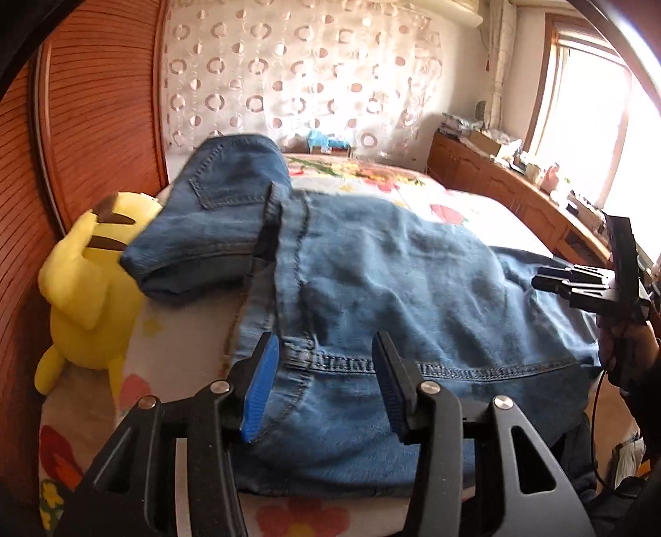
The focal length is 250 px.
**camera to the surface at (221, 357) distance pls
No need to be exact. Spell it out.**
Seventeen centimetres

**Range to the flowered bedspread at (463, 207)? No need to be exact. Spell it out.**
Forty-two centimetres

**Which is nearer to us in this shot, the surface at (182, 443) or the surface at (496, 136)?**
The surface at (182, 443)

